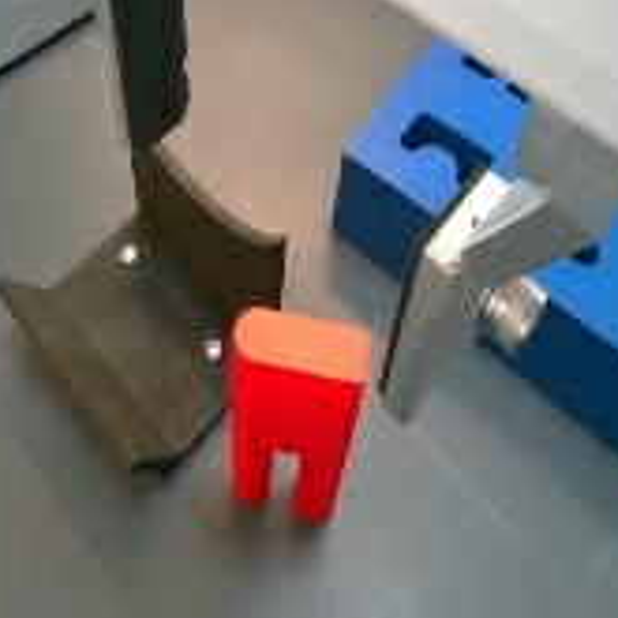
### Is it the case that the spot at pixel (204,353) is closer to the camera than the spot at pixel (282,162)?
Yep

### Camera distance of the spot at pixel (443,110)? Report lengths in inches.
15.0 in

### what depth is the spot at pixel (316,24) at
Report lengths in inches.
19.7 in

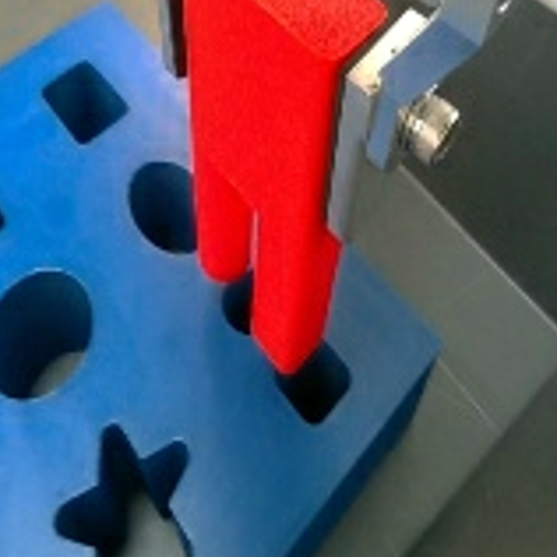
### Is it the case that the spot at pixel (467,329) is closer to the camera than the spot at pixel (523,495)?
Nope

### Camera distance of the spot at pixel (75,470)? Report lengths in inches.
7.2 in

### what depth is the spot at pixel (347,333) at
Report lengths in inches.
8.2 in

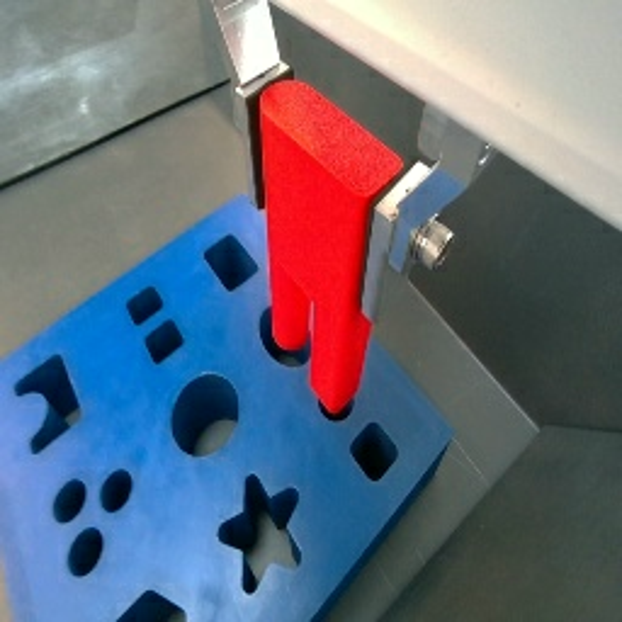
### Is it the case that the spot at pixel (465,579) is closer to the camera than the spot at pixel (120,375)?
Yep

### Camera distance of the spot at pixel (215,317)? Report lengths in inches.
10.7 in

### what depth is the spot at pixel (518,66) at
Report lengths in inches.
2.5 in

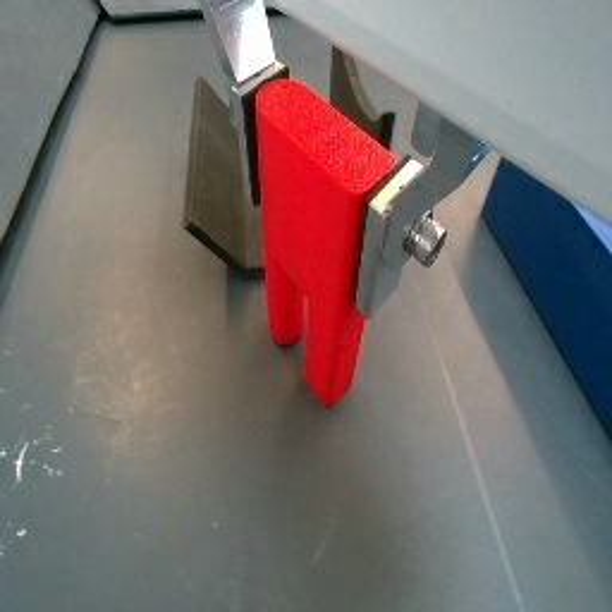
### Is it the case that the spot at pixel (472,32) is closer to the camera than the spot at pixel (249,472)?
Yep

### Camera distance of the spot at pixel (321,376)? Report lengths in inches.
6.9 in

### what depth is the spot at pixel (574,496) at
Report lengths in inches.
6.3 in

